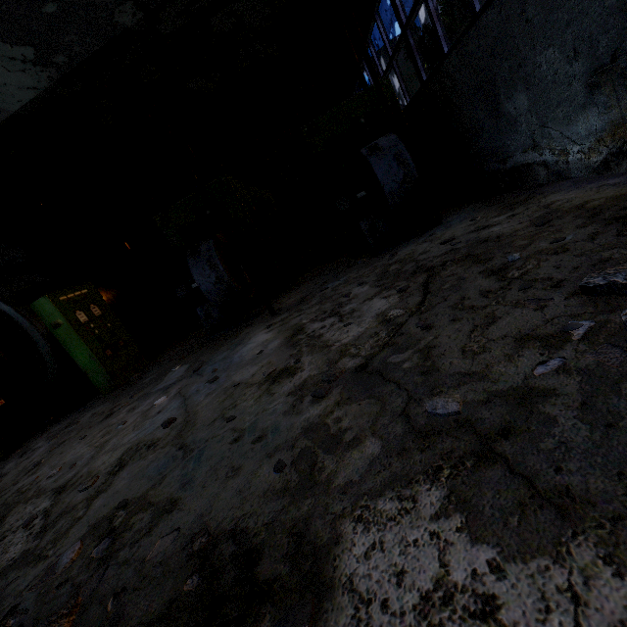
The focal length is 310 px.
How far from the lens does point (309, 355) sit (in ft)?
11.1

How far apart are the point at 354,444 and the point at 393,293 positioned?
235cm

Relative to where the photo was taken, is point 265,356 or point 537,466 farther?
point 265,356

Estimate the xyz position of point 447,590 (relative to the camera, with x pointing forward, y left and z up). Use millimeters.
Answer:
(1021, -436, -902)

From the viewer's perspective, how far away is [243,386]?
3.50 metres

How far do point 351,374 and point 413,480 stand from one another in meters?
1.17

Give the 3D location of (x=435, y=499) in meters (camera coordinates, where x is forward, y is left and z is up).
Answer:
(1.31, -0.51, -0.77)

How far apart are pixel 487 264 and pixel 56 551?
447cm

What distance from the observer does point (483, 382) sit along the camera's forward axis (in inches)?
69.6

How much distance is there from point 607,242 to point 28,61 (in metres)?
10.6

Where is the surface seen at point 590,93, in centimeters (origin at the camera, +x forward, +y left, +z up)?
(361, -319, 253)

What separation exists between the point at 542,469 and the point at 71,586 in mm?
2707

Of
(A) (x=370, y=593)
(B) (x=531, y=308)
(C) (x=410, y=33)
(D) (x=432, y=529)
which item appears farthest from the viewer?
(C) (x=410, y=33)

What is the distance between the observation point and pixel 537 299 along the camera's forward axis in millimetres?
2213

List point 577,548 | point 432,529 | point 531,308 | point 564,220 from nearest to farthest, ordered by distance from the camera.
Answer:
point 577,548 < point 432,529 < point 531,308 < point 564,220

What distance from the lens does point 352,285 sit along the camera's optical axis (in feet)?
16.8

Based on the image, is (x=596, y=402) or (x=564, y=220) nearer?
(x=596, y=402)

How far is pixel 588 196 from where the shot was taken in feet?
11.6

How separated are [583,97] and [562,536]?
16.0 ft

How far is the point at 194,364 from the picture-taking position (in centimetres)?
557

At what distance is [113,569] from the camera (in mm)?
1880

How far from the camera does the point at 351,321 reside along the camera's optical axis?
3.66 metres

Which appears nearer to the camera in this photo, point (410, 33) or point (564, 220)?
point (564, 220)
